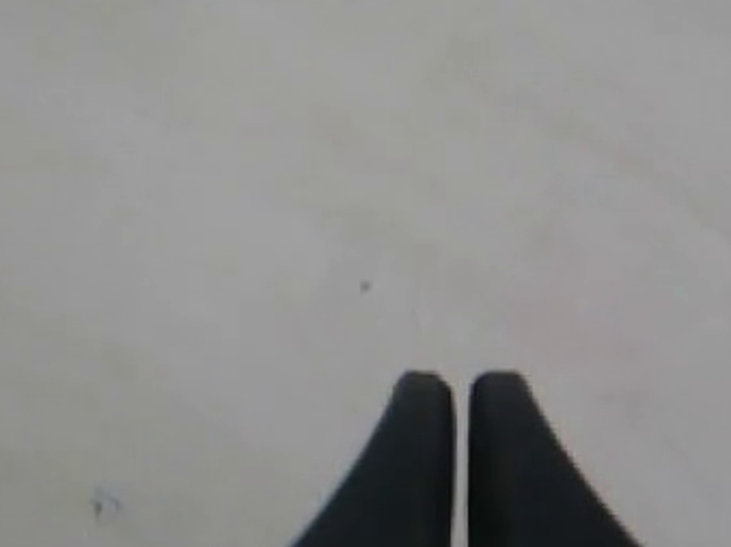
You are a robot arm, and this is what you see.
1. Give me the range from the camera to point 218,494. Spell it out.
Forty-three centimetres.
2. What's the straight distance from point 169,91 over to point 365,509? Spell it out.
Forty centimetres.
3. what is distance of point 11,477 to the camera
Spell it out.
Forty-three centimetres.
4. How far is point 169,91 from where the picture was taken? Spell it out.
Forty-seven centimetres.
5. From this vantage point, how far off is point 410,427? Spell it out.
Ten centimetres.
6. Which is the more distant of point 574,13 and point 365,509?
Point 574,13.
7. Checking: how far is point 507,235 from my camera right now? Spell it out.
Forty-six centimetres.
